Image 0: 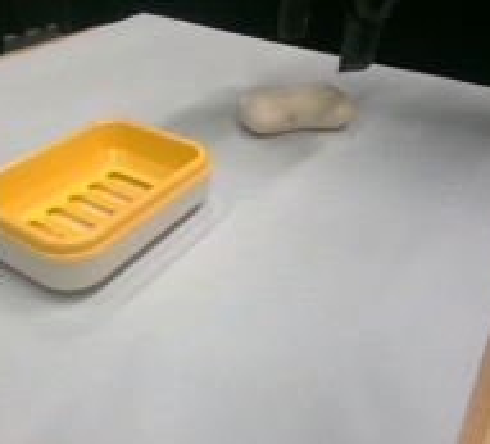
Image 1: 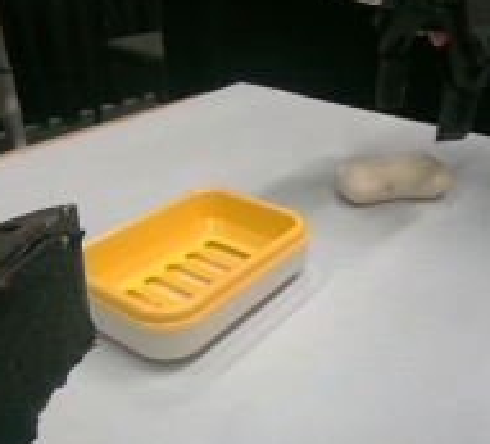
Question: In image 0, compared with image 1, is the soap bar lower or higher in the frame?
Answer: higher

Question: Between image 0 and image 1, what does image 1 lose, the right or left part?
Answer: right

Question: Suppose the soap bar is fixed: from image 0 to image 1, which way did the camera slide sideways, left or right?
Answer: left

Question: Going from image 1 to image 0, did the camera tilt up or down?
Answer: down

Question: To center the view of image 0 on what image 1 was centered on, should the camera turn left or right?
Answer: left

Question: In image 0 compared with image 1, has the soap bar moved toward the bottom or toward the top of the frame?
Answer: toward the top

